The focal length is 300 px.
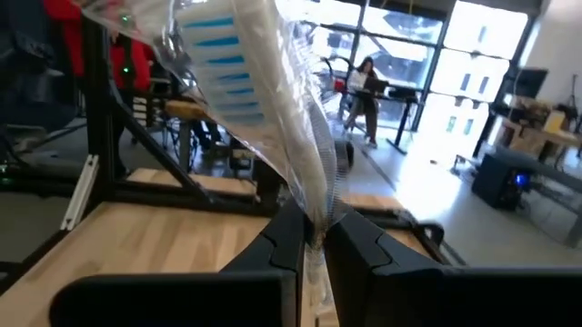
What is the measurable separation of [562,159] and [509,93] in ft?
3.259

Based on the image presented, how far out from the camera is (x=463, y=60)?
14.307 feet

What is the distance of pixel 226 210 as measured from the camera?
673 millimetres

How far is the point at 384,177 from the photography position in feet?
10.474

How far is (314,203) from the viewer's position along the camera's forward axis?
8.8cm

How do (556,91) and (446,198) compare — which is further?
(556,91)

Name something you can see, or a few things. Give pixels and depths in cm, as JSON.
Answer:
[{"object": "plastic-wrapped toothbrush", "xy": [238, 77], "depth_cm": 7.8}]

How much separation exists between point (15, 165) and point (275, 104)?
2.737 ft

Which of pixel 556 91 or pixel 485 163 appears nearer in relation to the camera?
pixel 485 163

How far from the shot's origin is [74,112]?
2.292 metres

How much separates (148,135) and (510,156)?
350.1cm

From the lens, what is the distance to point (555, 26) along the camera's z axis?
3.783 m

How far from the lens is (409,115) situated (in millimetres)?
4616

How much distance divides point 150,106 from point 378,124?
3530mm

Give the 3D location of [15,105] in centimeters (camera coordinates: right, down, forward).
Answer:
(-196.0, -39.4, 210.3)

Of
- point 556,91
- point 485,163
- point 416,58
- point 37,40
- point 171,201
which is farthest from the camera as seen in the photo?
point 416,58

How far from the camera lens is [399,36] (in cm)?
429.4

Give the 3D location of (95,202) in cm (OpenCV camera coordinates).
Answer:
(-41.4, 8.8, 62.5)
